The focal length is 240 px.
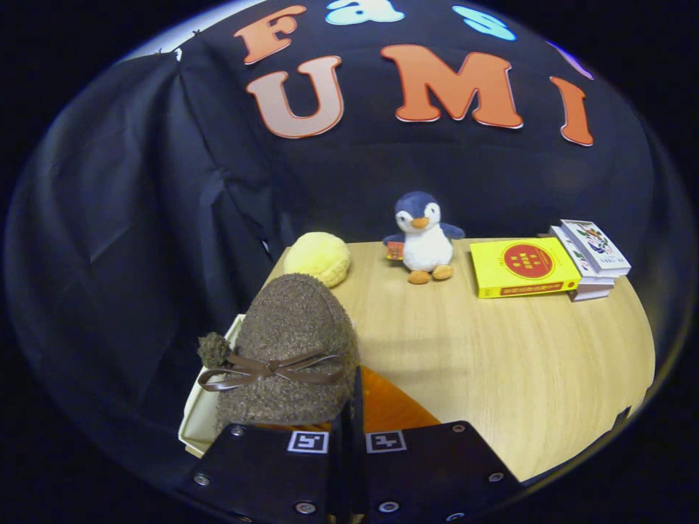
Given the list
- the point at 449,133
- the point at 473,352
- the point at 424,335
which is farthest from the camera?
the point at 449,133

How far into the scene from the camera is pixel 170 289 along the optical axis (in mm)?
664

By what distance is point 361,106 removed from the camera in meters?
0.529

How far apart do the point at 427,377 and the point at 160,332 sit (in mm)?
793

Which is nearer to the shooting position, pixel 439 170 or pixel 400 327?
pixel 400 327

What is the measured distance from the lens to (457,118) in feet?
1.550

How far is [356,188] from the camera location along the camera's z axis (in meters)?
0.737

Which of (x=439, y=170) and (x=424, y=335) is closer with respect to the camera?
(x=424, y=335)

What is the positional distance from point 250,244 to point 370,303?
65.6 cm

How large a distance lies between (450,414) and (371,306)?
0.313 meters

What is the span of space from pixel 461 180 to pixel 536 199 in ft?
0.846

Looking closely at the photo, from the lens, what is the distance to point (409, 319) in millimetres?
470

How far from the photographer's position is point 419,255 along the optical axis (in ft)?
1.721

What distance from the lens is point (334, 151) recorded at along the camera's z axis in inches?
25.98

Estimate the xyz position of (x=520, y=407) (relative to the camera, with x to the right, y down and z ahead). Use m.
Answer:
(0.293, 0.277, 0.247)

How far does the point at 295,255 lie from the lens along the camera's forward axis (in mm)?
545

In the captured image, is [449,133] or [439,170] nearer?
[449,133]

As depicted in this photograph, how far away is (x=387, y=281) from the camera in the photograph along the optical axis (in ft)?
1.895

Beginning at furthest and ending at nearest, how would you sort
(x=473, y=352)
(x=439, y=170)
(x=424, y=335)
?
(x=439, y=170), (x=424, y=335), (x=473, y=352)

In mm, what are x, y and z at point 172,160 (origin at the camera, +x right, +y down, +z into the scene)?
(-650, -442, 624)

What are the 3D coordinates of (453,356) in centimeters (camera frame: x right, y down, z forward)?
(19.2, 19.6, 37.7)

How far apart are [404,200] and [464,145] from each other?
0.291 m

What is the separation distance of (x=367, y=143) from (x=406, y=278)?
1.477 ft
